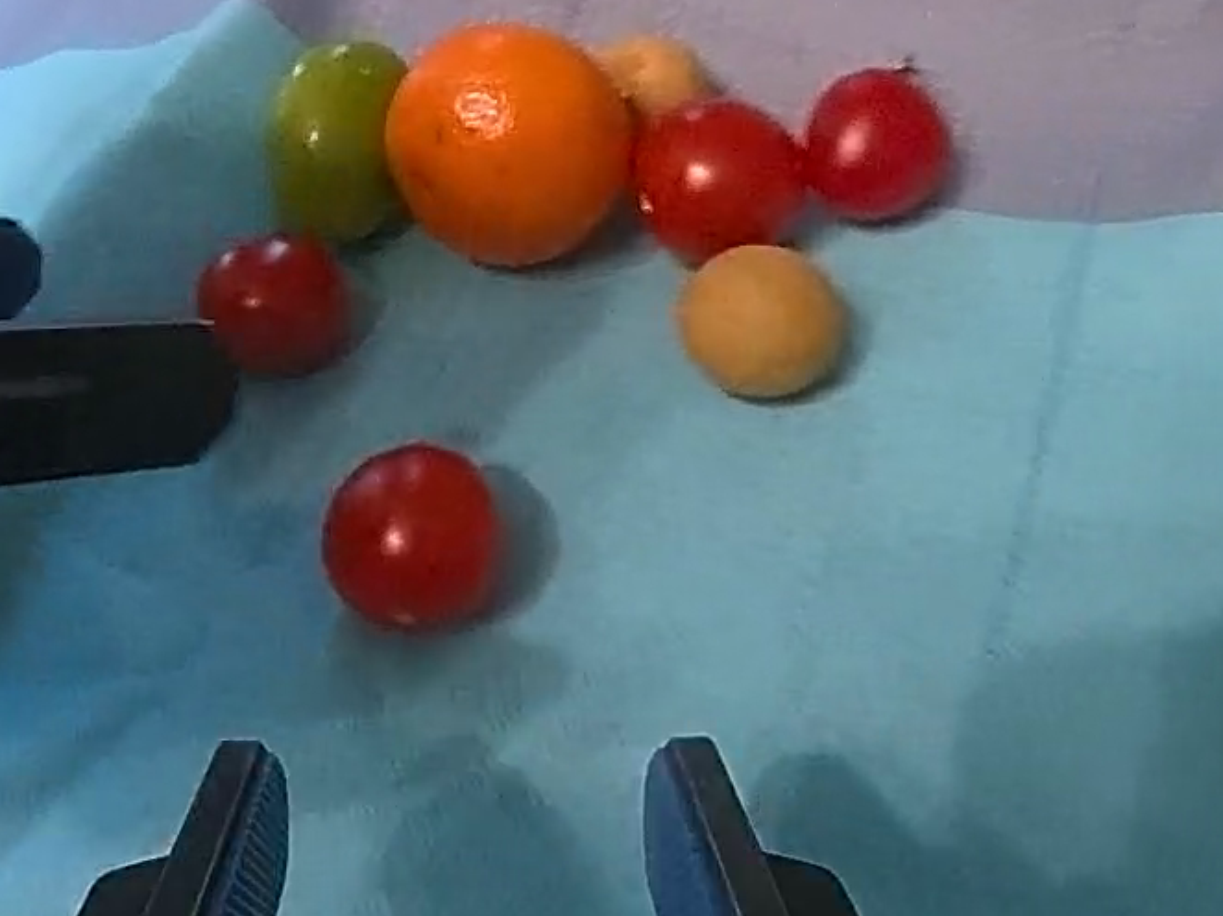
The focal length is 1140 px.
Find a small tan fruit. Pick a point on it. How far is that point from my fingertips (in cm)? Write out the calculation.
Where the fingertips would meet: at (485, 789), depth ≈ 12.9 cm
Small tan fruit: at (760, 322), depth ≈ 17.4 cm
Ahead = object depth - fingertip depth = 17.4 - 12.9 = 4.5 cm
Right of the fingertips ≈ 4.4 cm
Down from the fingertips ≈ -6.1 cm
Straight-line distance = sqrt(ahead^2 + right^2 + down^2) = sqrt(4.5^2 + 4.4^2 + (-6.1)^2) = 8.8 cm
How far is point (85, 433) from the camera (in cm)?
12.4
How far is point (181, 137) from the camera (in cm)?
22.5
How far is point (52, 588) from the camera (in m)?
0.182
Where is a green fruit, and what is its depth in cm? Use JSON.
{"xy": [335, 132], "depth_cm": 21.2}
